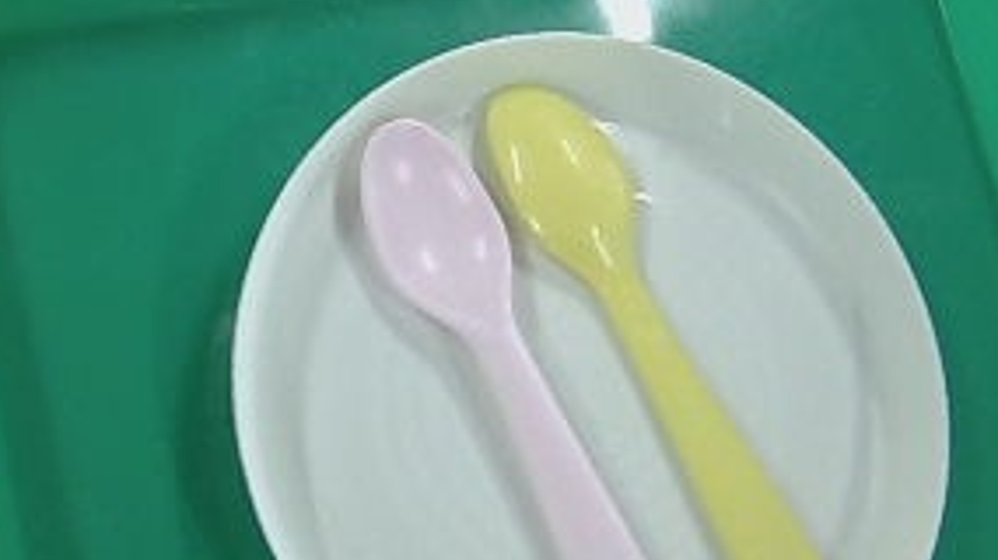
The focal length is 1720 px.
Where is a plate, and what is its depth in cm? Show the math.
Position in the image: (386, 495)
Edge pixels: (236, 411), (943, 411)
Apparent span = 943 − 236 = 707 px
Real span ≈ 17.1 cm
Distance = focal length × real span ÷ apparent span = 1720 × 17.1 ÷ 707 = 41.6 cm
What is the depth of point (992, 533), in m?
0.435
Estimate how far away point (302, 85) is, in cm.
41.4
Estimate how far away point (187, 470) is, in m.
0.384
